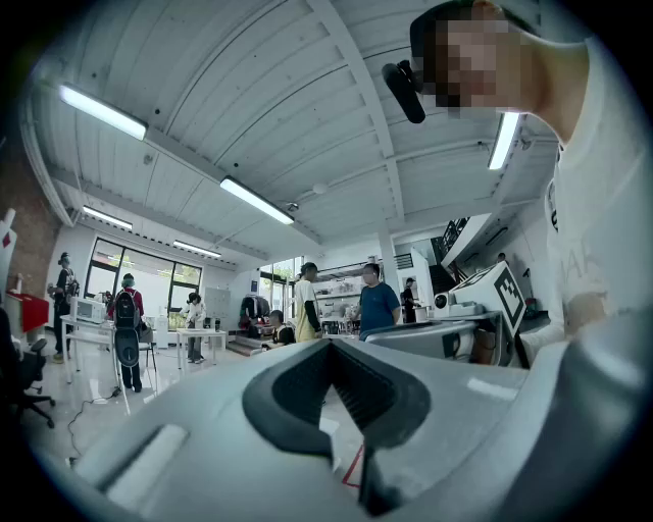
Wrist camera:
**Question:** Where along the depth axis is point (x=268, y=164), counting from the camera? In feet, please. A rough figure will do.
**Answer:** The camera is 6 feet from point (x=268, y=164).

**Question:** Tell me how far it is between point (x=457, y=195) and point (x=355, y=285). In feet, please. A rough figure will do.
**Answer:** It's about 8 feet.

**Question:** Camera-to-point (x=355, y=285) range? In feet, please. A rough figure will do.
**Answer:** That's 9 feet.

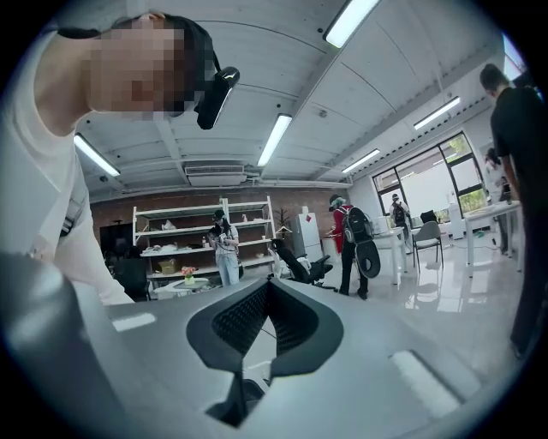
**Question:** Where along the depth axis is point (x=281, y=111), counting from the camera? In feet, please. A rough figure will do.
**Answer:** The camera is 6 feet from point (x=281, y=111).

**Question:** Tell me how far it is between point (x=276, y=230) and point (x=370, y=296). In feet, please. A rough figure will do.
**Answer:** It's about 9 feet.

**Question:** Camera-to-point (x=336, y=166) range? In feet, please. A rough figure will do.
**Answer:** That's 12 feet.

